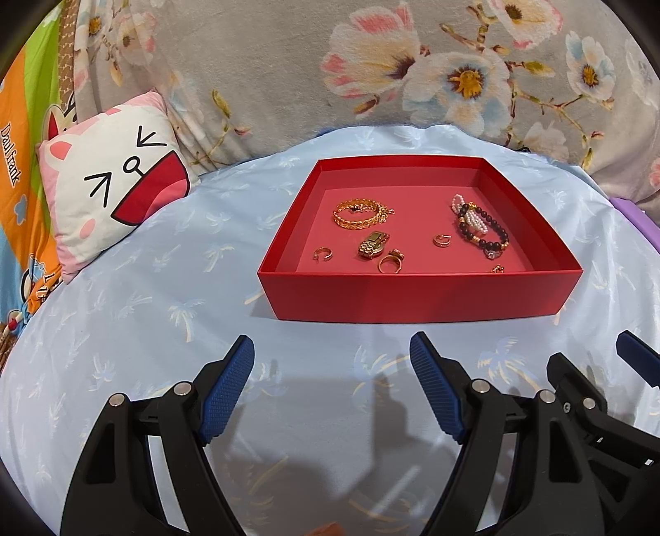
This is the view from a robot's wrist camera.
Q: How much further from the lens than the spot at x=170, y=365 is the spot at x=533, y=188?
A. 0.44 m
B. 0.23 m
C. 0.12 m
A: C
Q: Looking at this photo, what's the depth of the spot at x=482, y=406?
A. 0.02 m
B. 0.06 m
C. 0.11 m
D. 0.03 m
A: B
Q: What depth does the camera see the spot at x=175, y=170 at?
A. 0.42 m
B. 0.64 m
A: A
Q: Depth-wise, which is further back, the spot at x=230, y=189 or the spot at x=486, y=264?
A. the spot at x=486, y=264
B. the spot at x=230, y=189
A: B
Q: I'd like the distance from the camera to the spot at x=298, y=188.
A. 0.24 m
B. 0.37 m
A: B
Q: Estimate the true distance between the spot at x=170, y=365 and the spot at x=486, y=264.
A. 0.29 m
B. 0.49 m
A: A
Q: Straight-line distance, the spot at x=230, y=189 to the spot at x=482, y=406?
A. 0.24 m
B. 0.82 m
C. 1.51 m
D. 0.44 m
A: D
